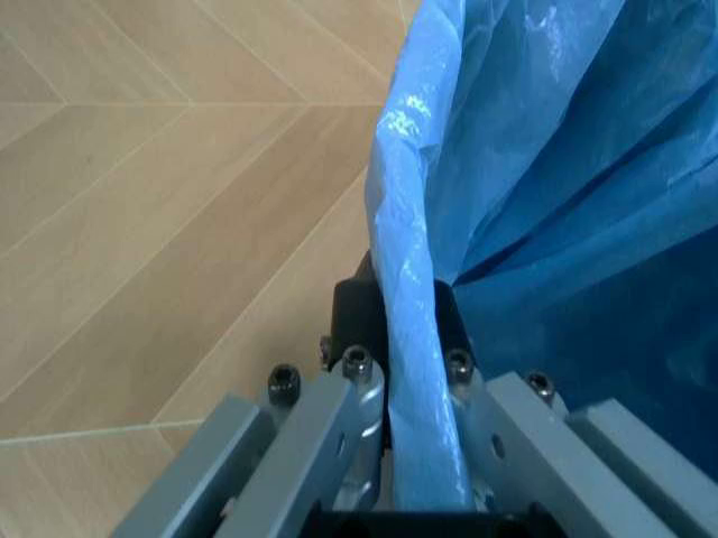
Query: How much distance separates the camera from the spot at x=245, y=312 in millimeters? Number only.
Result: 479
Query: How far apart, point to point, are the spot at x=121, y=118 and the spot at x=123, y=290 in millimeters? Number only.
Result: 246
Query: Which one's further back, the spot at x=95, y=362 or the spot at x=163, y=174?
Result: spot at x=163, y=174
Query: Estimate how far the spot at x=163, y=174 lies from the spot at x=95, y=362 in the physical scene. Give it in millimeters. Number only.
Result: 227
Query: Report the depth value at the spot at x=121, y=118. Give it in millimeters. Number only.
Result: 581
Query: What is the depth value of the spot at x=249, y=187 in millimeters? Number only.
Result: 556
